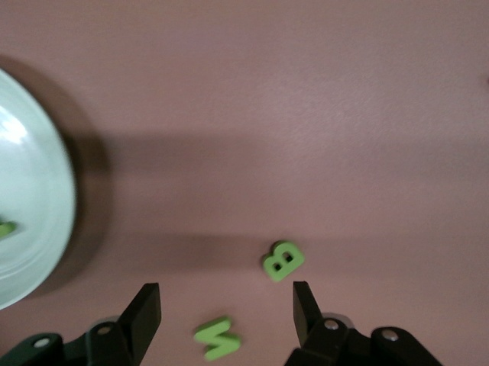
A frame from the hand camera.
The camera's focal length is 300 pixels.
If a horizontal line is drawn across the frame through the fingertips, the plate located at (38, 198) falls above it.
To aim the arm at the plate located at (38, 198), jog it 15.0cm left and 4.1cm up.
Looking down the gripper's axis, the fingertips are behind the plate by 7.0cm.
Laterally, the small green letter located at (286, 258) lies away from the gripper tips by 4.5cm right.
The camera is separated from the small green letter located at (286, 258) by 24.3cm.
